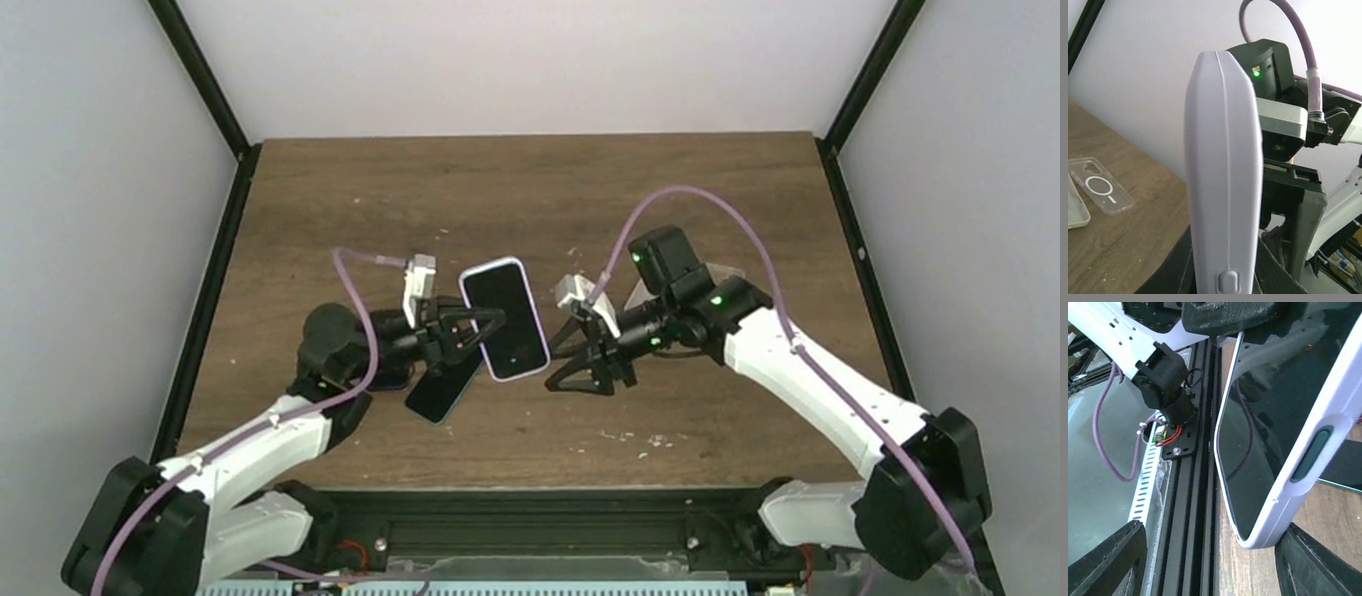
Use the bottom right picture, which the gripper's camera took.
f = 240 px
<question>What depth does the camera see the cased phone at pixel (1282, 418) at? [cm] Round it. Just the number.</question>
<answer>8</answer>
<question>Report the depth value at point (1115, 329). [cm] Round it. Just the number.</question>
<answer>34</answer>
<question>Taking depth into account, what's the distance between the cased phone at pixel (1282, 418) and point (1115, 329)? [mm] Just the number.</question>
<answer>345</answer>
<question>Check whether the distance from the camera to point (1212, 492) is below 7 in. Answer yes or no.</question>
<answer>No</answer>
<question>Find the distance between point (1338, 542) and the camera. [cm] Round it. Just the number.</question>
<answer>27</answer>
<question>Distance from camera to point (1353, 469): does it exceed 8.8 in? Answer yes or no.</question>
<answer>Yes</answer>
